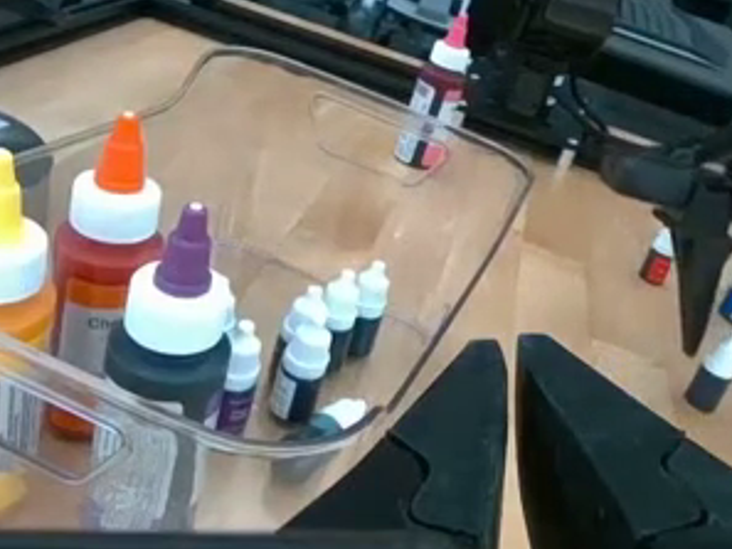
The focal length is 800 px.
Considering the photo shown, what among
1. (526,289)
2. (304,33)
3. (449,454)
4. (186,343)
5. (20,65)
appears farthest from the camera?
(304,33)

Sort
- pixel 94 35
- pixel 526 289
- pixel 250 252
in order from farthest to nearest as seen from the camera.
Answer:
pixel 94 35, pixel 526 289, pixel 250 252

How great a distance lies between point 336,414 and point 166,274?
0.119 m

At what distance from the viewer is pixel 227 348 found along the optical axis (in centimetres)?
24.1

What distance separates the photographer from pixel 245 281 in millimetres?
422

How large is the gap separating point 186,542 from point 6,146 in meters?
0.413

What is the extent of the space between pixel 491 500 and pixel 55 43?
2.215 ft

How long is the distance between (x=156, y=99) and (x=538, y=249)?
0.306 meters

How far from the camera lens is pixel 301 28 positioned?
0.835 m

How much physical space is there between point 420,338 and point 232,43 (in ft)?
1.535

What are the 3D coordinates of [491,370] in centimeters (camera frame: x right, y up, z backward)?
(1.5, -1.1, -9.2)

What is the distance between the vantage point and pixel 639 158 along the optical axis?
14.45 inches

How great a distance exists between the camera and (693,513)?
5.9cm

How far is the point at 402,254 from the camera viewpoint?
48.4cm

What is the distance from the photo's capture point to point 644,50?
90.3 centimetres

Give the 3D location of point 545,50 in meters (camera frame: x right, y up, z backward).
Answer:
(0.160, 0.199, -0.688)

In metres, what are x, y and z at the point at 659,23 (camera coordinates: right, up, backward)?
(0.399, 0.342, -1.036)

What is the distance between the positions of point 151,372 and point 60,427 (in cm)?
2.7

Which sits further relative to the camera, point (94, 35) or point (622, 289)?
point (94, 35)

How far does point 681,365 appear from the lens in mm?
475

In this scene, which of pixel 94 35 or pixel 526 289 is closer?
pixel 526 289

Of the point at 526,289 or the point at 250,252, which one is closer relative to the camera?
the point at 250,252

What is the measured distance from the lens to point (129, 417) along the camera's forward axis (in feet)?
0.656
